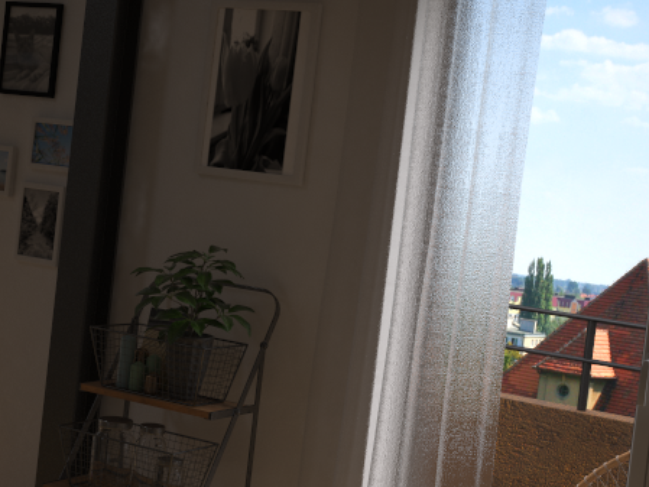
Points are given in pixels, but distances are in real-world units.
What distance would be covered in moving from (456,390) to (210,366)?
0.93m

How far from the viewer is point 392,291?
3883mm

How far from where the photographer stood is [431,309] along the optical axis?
3.73 metres

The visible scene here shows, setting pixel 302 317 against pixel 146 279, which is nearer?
pixel 302 317

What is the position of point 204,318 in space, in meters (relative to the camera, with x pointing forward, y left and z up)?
(3.89, 0.36, -0.23)

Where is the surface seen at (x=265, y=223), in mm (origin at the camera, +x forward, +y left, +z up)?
(4124, 190, 65)

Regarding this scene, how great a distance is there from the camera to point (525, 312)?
154 inches

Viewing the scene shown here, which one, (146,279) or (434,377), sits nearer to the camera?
(434,377)

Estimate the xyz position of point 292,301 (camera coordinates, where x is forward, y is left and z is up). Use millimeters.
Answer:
(4069, 100, -183)

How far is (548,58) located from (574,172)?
1.19ft

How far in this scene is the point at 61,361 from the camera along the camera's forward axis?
14.2ft

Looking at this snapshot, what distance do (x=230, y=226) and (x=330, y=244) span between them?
1.33 feet

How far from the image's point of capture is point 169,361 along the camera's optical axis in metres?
3.90

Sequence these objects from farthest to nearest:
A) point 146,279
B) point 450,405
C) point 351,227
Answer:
1. point 146,279
2. point 351,227
3. point 450,405

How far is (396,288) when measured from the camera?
3.81 metres

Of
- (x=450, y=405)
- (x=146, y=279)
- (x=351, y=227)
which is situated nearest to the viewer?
(x=450, y=405)

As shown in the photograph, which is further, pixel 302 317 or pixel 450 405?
pixel 302 317

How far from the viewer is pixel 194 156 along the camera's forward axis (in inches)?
167

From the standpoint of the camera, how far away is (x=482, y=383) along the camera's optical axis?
3.73m

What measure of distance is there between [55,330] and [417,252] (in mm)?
1314

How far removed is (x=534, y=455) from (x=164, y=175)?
1534 millimetres

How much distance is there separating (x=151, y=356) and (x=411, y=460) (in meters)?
0.89

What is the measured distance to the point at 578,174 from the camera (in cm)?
384
